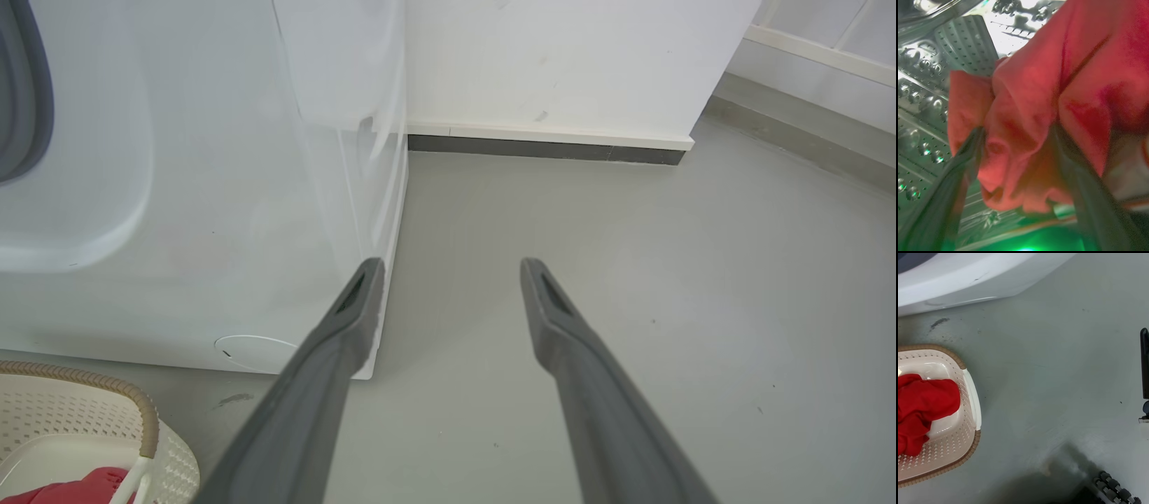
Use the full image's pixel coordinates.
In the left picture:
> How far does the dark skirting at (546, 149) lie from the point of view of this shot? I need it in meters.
I'd estimate 0.834 meters.
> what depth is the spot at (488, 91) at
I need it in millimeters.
745 millimeters, roughly.
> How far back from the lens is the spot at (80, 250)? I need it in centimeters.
Roughly 27.9 centimeters from the viewpoint.
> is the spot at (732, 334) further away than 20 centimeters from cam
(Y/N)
Y
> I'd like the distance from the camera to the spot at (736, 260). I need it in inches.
That's 25.6 inches.
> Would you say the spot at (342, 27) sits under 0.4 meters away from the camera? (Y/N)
Y
